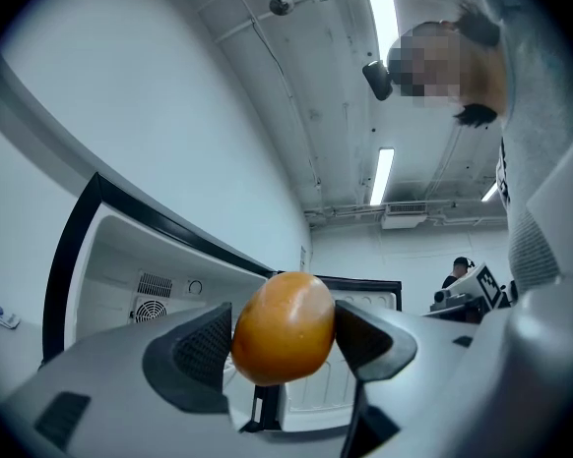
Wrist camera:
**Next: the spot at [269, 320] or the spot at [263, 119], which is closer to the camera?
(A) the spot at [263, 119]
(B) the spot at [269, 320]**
(B)

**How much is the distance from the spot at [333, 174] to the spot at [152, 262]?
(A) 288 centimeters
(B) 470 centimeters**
(A)

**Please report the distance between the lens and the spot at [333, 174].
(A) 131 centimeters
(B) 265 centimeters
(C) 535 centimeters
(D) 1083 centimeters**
(B)

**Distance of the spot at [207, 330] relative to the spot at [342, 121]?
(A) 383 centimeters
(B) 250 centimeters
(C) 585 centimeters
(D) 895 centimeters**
(B)

